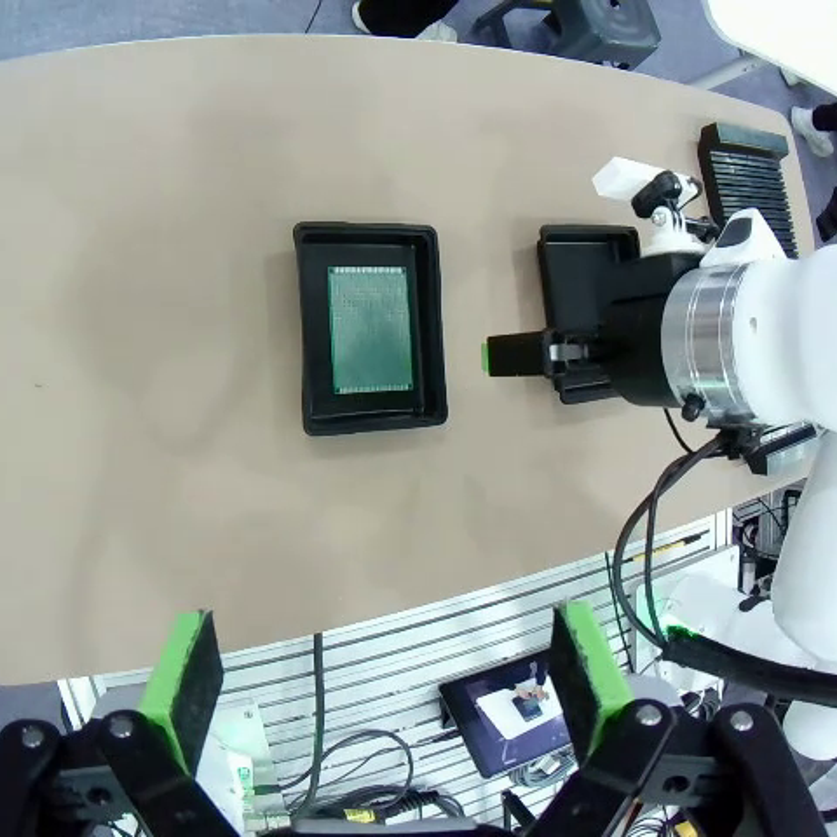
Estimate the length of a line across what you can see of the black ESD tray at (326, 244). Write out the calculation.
Actual span ≈ 19.1 cm
Edge pixels: (367, 223), (375, 430)
Span in the image = √((375 - 367)² + (430 - 223)²) = 207 px
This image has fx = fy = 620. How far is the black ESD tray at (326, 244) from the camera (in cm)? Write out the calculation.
Distance from the camera = focal length × actual span / span in the image = 620 × 19.1 / 207 = 57.2 cm
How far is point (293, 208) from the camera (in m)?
0.557
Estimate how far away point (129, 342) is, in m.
0.517
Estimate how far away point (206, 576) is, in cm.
55.3
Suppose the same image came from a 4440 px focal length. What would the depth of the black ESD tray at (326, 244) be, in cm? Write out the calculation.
Distance from the camera = focal length × actual span / span in the image = 4440 × 19.1 / 207 = 409.7 cm
